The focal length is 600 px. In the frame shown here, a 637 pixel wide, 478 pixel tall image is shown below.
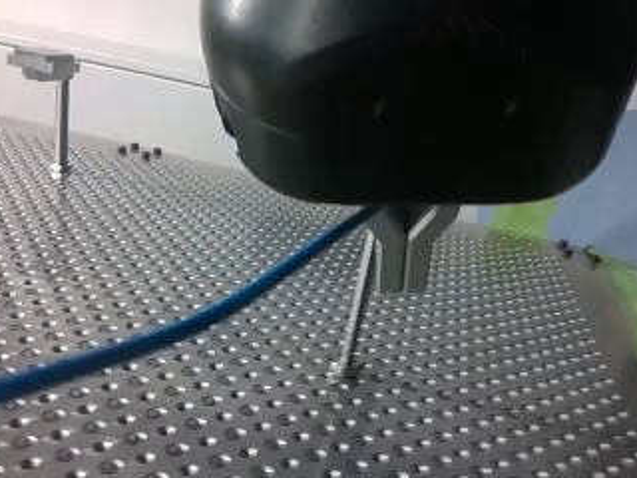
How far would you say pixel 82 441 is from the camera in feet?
0.885

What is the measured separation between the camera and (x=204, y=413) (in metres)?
0.300

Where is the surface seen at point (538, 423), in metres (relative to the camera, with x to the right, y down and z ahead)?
(0.126, 0.105, 0.337)

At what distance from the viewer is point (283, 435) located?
0.293 m

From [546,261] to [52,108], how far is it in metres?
1.071

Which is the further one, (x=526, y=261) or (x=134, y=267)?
(x=526, y=261)

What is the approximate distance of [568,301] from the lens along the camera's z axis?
0.523m

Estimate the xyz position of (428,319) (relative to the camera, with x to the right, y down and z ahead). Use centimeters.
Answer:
(8.2, 6.0, 44.1)

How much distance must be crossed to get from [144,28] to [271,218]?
1.022 meters

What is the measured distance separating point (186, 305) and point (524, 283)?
0.313 meters

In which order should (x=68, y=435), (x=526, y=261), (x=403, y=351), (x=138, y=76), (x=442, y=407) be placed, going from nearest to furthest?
(x=68, y=435) < (x=442, y=407) < (x=403, y=351) < (x=526, y=261) < (x=138, y=76)

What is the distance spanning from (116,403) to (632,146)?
0.975 m

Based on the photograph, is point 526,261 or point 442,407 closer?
point 442,407

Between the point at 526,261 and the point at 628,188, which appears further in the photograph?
the point at 628,188

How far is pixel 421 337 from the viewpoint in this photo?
412 millimetres

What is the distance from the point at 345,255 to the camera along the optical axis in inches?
21.12

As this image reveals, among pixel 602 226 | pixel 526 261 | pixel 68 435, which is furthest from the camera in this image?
pixel 602 226

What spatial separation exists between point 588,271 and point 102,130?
1020 mm

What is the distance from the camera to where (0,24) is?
1395mm

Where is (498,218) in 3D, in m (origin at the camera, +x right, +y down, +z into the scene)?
(0.217, -0.025, 0.717)

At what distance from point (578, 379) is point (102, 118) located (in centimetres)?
112.8

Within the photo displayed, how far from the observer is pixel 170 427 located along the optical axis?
287 millimetres

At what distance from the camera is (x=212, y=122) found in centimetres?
122.4
